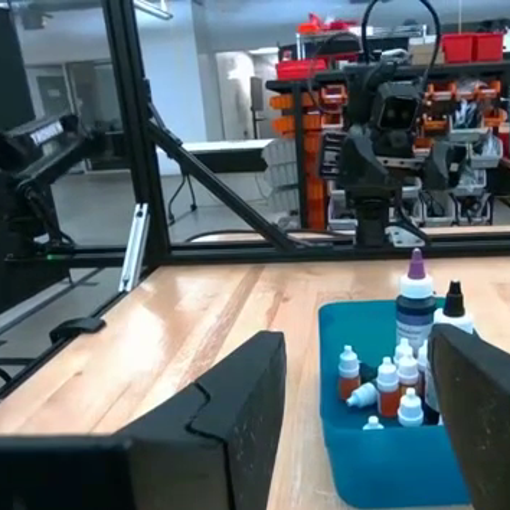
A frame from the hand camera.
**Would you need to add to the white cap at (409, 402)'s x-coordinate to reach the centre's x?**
No.

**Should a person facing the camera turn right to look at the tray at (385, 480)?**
No.

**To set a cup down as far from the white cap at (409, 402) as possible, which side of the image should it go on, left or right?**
Left.

